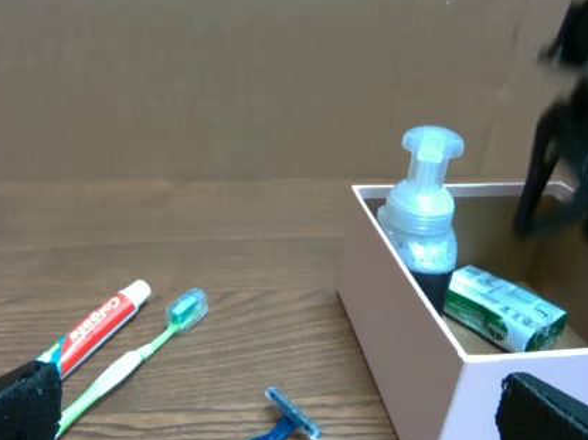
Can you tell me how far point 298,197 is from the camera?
575 millimetres

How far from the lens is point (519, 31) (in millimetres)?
575

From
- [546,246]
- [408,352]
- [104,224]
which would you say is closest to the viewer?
[408,352]

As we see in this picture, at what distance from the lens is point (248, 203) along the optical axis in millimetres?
556

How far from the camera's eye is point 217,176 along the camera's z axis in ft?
2.02

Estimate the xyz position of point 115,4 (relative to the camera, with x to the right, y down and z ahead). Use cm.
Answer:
(-19.5, -23.5, 49.6)

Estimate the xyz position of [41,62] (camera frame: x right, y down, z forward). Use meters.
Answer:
(-0.288, -0.179, 0.515)

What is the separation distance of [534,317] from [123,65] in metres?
0.49

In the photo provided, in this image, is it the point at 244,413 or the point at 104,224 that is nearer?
the point at 244,413

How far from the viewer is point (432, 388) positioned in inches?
8.94

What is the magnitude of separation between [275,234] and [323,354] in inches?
7.04

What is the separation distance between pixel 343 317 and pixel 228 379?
0.368 ft

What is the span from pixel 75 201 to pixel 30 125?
113 millimetres

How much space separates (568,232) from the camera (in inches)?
15.13

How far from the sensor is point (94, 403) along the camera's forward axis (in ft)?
0.94

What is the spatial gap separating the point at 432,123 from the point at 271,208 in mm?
253

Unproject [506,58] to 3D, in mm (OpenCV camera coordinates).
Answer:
(268, -204, 589)

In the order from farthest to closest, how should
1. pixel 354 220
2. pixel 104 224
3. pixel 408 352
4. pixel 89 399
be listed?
pixel 104 224
pixel 354 220
pixel 89 399
pixel 408 352

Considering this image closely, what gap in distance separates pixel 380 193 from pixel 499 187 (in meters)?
0.11

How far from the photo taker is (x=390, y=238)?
0.962ft

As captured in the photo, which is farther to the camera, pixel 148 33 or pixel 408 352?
pixel 148 33

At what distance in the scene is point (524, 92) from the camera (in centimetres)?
61.7
